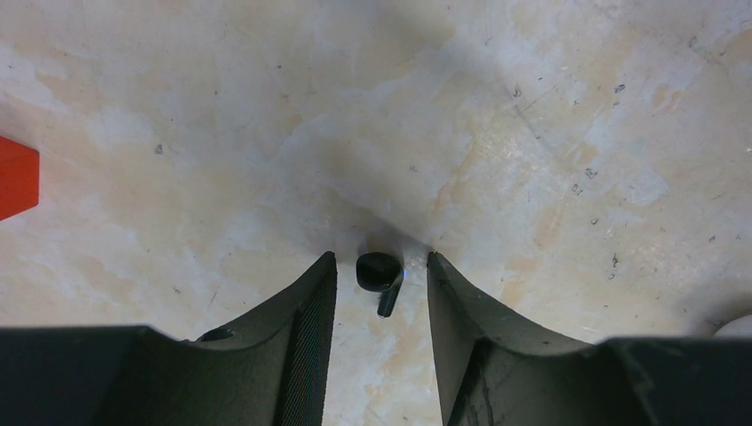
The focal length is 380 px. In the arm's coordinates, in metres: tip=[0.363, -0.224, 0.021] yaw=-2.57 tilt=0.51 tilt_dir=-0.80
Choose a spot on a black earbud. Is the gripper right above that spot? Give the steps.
Black earbud: at (379, 275)
Spot straight below the gripper: (382, 262)
Error right in the image ≈ -0.001 m
Error up in the image ≈ -0.004 m
Image right, in the arm's axes = (cos(yaw), sin(yaw)) = (cos(-2.57), sin(-2.57)) = (-0.841, -0.541)
Image up, in the arm's axes = (-sin(yaw), cos(yaw)) = (0.541, -0.841)
Move = error right × image right + error up × image up = -0.001 × (-0.841, -0.541) + (-0.004) × (0.541, -0.841) = (-0.001, 0.004) m
Target = tip + move = (0.363, -0.224) + (-0.001, 0.004) = (0.362, -0.220) m
Length of the move = √((-0.001)² + 0.004²) = 0.004 m
Lined up (within 0.02 m)? 0.004 < 0.02, so yes
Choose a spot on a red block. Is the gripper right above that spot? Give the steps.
Red block: at (16, 177)
Spot straight below the gripper: (382, 262)
Error right in the image ≈ -0.135 m
Error up in the image ≈ 0.032 m
Image right, in the arm's axes = (cos(yaw), sin(yaw)) = (cos(-2.57), sin(-2.57)) = (-0.841, -0.541)
Image up, in the arm's axes = (-sin(yaw), cos(yaw)) = (0.541, -0.841)
Move = error right × image right + error up × image up = -0.135 × (-0.841, -0.541) + 0.032 × (0.541, -0.841) = (0.131, 0.046) m
Target = tip + move = (0.363, -0.224) + (0.131, 0.046) = (0.494, -0.178) m
Length of the move = √(0.131² + 0.046²) = 0.139 m
Lined up (within 0.02 m)? 0.139 ≥ 0.02, so no
